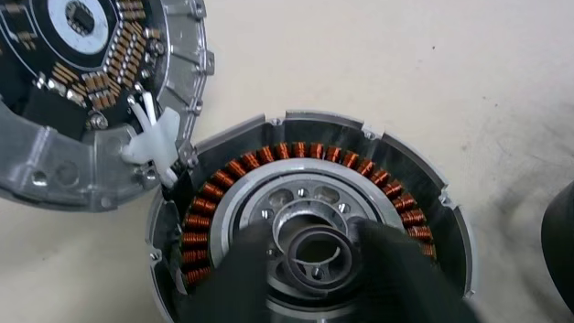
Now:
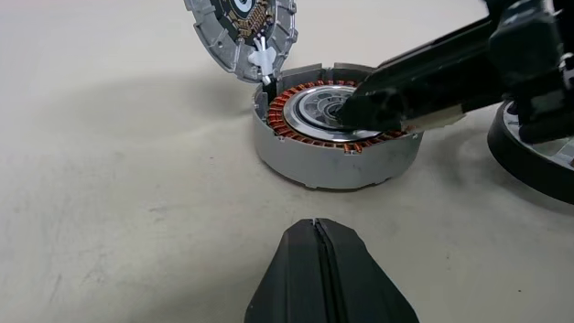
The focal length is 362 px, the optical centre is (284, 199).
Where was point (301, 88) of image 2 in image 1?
[236, 171]
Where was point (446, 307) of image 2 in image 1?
out of view
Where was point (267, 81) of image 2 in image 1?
[171, 180]
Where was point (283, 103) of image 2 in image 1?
[208, 220]
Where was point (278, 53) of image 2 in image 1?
[184, 110]
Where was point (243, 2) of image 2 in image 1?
[86, 31]
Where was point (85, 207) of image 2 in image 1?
out of view
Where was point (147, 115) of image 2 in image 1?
out of view
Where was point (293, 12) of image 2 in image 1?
[200, 17]
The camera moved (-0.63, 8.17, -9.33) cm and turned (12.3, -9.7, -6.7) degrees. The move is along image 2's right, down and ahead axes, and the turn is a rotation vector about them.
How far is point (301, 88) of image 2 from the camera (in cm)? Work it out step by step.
Same point in image 1: (236, 171)
Lens distortion: small
With the camera's turn undone = (236, 171) rotated by (-12.3, 9.7, 6.7) degrees = (297, 247)
Disparity in y = 247 - 88 = 159 px
Pixels from centre = 247 - 199 = 48 px
Depth = (focal length · move down - pixels from centre · move ahead) / disparity = (362 · 8.17 - 48 · (-9.33)) / 159 = (2957.54 - (-447.84)) / 159 = 3405.38 / 159 = 21.4 cm
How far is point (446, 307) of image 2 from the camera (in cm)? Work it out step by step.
Same point in image 1: out of view, so can't triangulate
Depth by eye ≈ 13.0 cm
